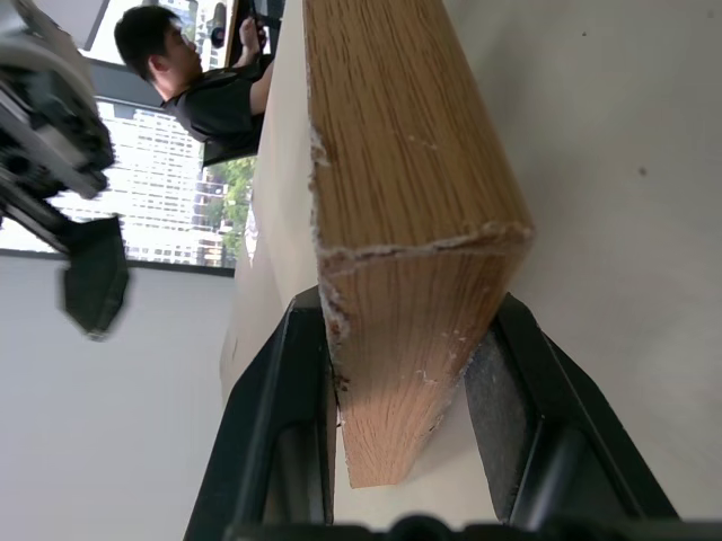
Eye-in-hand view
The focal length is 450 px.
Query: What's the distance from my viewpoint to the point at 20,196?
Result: 186 mm, roughly.
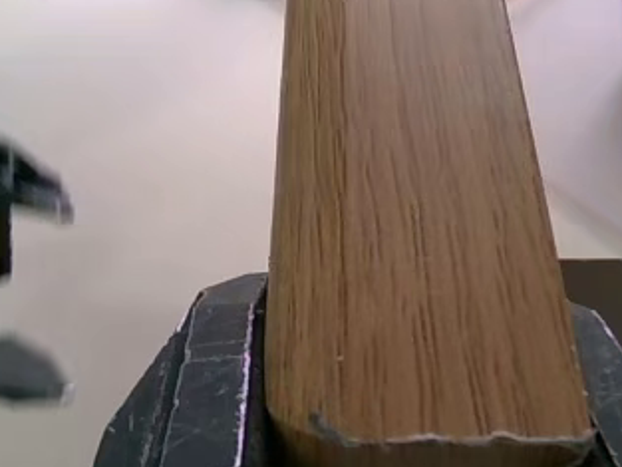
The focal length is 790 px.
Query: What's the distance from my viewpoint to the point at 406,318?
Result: 71 mm, roughly.
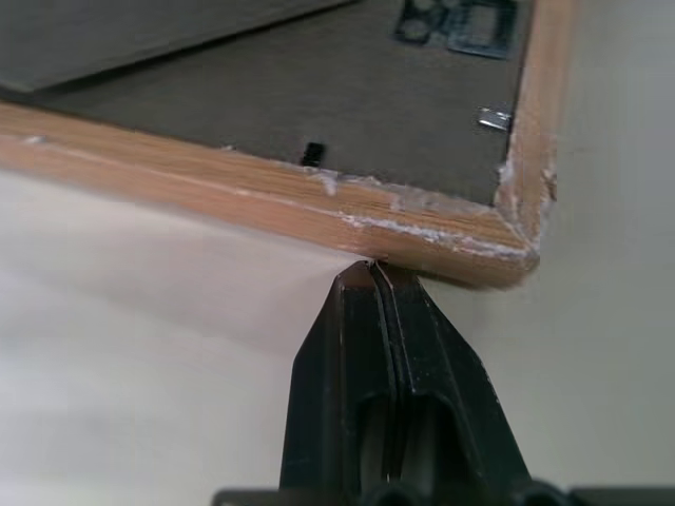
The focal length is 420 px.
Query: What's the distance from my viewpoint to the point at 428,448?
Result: 61 mm, roughly.
